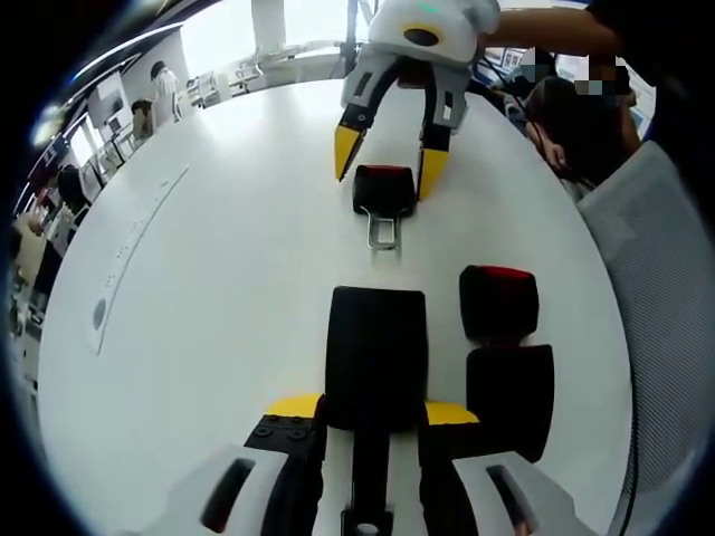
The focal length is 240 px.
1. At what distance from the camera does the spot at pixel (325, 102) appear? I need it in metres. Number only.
0.336
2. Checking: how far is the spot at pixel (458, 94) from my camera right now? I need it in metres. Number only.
0.140
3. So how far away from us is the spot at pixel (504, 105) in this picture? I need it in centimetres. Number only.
94.6
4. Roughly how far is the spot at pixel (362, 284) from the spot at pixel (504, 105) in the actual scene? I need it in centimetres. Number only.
158.0
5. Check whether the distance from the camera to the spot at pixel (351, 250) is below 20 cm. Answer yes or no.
Yes.
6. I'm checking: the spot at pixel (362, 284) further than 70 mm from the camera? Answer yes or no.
Yes.
